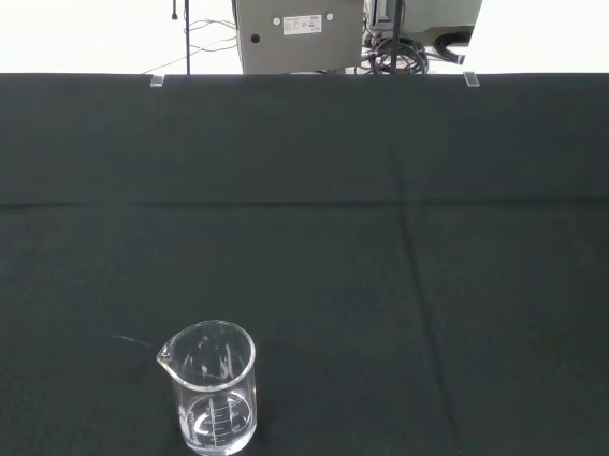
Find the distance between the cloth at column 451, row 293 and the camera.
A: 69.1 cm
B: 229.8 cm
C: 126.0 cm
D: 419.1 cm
A
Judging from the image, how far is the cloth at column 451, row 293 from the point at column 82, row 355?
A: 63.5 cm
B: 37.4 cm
B
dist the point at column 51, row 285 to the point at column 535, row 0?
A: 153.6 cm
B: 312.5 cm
A
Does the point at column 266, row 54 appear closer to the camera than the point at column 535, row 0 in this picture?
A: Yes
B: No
B
